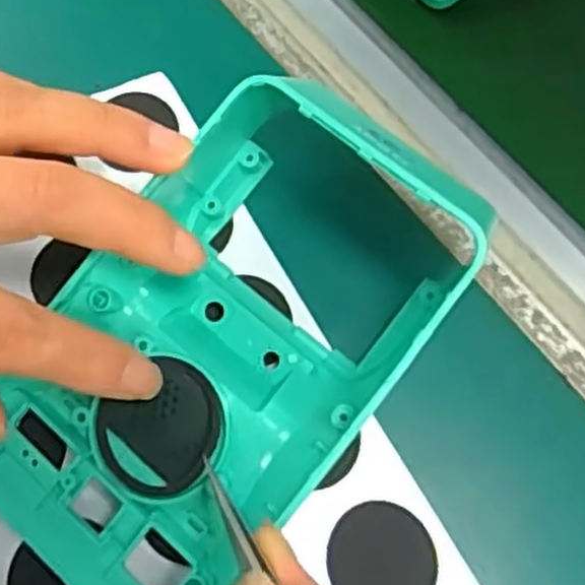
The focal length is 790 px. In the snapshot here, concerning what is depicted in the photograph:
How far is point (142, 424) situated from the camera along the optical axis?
23.3 cm

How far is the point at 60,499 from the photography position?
0.696 feet

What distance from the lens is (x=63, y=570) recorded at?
0.208 m

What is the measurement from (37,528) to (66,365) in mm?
44

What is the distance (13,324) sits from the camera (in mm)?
187

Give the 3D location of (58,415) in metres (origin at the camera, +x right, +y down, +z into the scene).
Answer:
(-0.065, 0.033, 0.222)

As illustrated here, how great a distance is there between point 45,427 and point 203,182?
0.276ft

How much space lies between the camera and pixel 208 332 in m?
0.240

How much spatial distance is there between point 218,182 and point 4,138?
0.254ft

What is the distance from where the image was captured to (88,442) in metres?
0.221

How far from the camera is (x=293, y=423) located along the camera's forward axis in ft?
0.735

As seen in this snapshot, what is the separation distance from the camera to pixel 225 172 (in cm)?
24.6

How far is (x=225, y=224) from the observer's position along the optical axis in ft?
0.847

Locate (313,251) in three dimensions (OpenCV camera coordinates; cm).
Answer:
(0.6, -1.5, 26.3)

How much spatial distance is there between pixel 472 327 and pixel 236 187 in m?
0.085

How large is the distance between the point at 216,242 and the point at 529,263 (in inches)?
4.06

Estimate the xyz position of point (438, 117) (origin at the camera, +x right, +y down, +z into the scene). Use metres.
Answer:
(0.052, -0.064, 0.287)

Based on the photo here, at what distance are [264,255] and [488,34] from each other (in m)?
0.133
